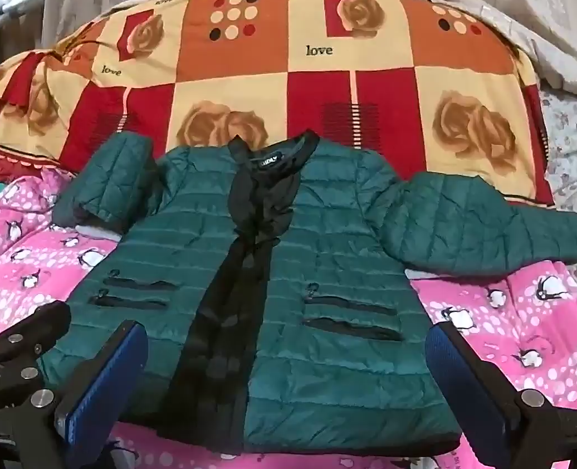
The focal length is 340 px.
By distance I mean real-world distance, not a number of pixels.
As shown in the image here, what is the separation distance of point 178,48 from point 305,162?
429mm

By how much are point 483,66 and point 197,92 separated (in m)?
0.631

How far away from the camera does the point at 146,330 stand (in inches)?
13.01

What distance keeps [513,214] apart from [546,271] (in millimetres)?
134

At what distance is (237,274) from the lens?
449 millimetres

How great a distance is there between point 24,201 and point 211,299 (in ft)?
1.784

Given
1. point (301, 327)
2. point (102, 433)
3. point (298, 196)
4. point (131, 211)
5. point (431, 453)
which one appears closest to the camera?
point (102, 433)

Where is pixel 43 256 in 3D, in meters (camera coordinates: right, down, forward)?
(-0.445, 0.042, 0.512)

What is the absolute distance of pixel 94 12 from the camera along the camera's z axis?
90.4cm

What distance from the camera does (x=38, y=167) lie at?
0.613 meters

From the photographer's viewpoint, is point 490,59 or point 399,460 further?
point 490,59

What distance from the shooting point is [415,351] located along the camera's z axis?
0.336 meters

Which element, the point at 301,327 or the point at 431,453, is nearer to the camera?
the point at 431,453

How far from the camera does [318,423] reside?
26.2cm

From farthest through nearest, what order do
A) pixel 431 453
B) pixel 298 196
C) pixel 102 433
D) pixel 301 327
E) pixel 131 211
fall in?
pixel 298 196 > pixel 131 211 > pixel 301 327 > pixel 431 453 > pixel 102 433

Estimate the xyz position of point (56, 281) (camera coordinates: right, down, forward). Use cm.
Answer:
(-34.8, 7.2, 43.0)

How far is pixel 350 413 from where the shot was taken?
0.272 meters

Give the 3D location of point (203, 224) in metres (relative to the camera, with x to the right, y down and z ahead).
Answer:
(-0.140, -0.016, 0.555)

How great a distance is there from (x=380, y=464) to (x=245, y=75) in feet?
2.348

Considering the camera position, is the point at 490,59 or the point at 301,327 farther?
the point at 490,59

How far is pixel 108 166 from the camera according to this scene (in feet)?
1.695

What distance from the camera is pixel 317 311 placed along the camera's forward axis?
38.7cm

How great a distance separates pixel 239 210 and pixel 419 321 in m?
0.342
